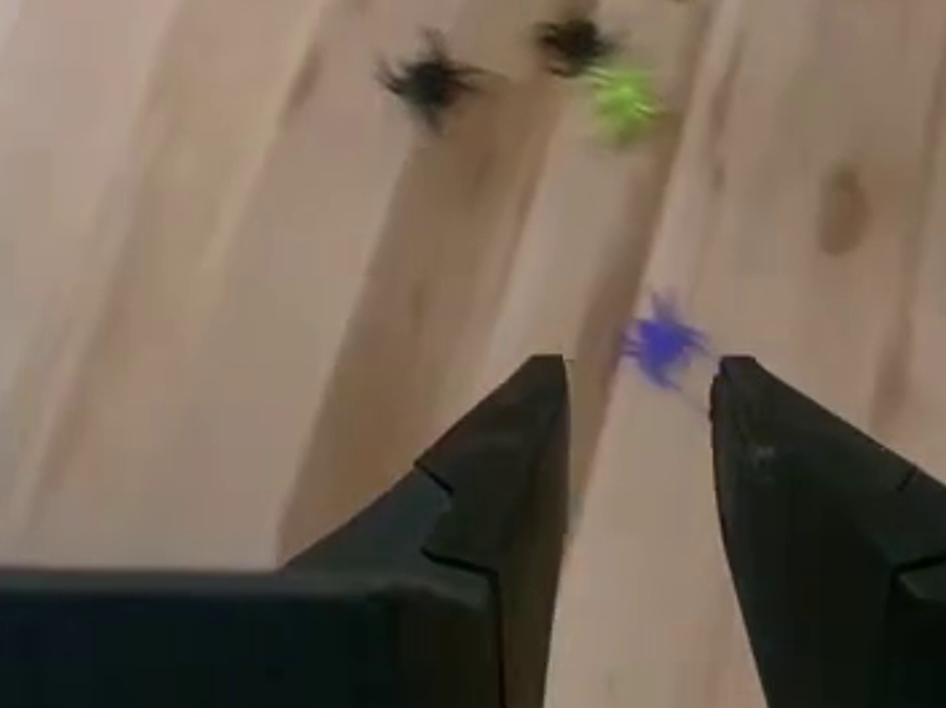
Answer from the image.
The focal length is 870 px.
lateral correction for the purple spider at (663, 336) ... 2.1 centimeters to the right
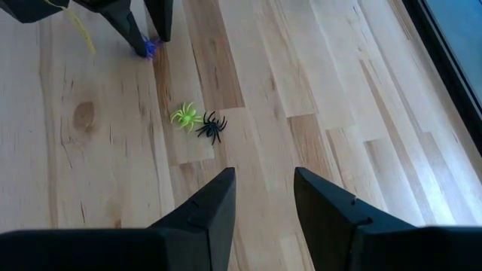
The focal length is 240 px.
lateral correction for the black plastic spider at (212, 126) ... 4.5 centimeters to the left
